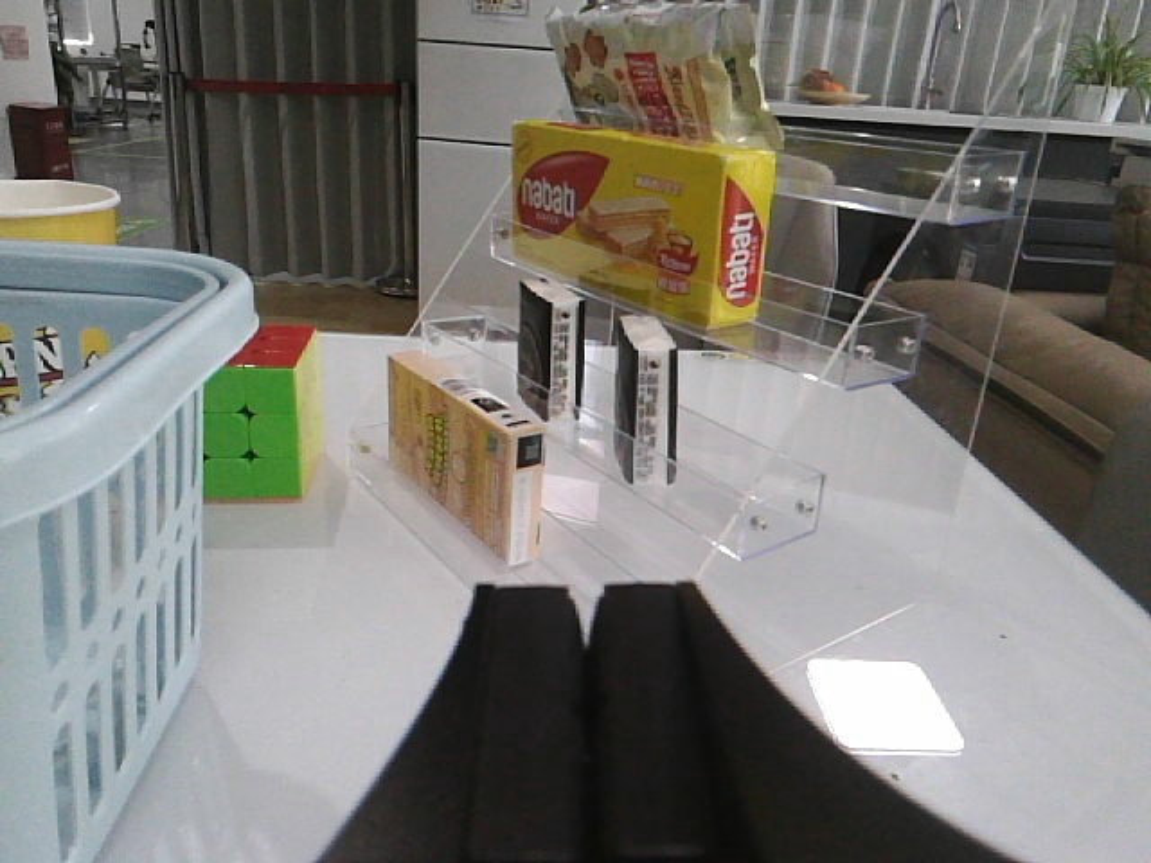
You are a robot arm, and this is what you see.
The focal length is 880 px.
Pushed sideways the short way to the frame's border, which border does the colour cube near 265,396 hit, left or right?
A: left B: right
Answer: A
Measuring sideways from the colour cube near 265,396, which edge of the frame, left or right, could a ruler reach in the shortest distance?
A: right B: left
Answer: B
